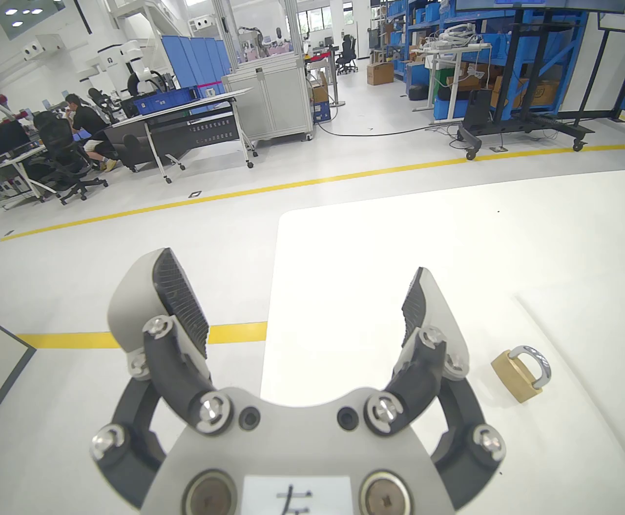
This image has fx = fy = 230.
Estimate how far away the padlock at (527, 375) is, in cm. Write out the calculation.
True size ~ 4.4 cm
Endpoints: (509, 350), (540, 393)
Size in the image = sqrt((540 - 509)**2 + (393 - 350)**2) = 53 px
Depth = focal length * true size / size in the image = 230 * 4.4 / 53 = 19.1 cm
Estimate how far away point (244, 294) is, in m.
1.294
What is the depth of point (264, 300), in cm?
124.0
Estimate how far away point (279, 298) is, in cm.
36.4
